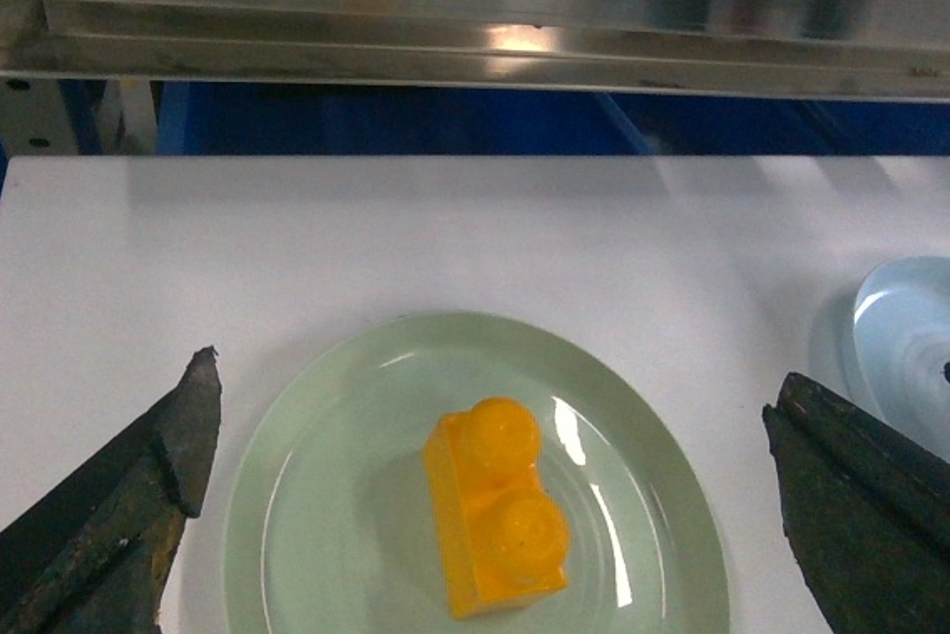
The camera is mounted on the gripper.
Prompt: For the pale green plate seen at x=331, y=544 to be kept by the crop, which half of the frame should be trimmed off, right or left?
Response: right

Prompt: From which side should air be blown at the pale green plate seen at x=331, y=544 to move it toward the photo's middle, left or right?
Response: left

